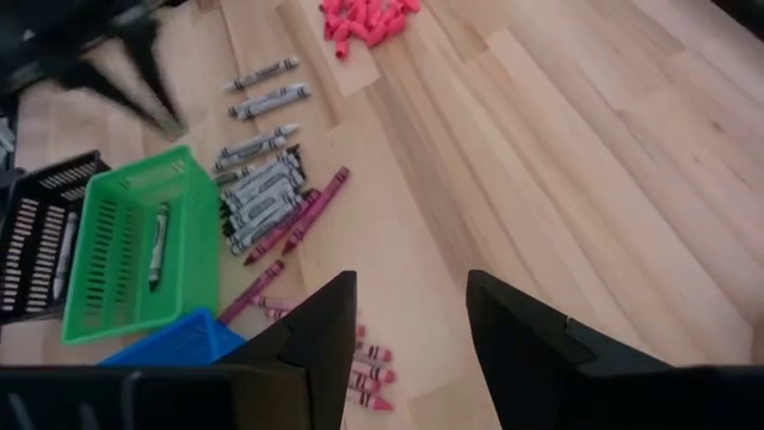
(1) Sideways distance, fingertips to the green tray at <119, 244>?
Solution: Left by 25.6 centimeters.
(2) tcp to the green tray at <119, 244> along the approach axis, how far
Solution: About 23.6 centimeters.
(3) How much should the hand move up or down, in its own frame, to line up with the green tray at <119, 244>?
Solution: Down by 9.6 centimeters.
